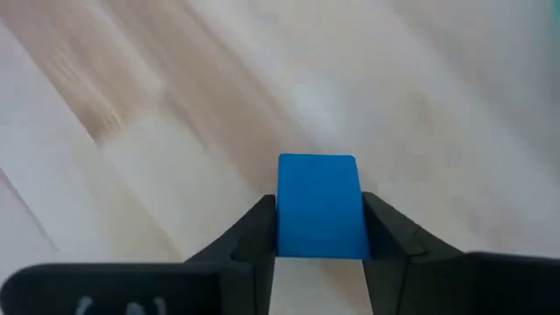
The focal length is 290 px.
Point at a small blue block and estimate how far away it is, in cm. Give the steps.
Pixel: (321, 224)
Edges: (277, 206), (362, 207)
Apparent size = sqrt((362 - 277)**2 + (207 - 206)**2) = 85 px
Actual size ~ 2.8 cm
Depth = focal length * actual size / apparent size = 290 * 2.8 / 85 = 9.6 cm
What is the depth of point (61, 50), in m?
0.15
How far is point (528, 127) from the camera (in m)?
0.13
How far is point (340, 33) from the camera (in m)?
0.14
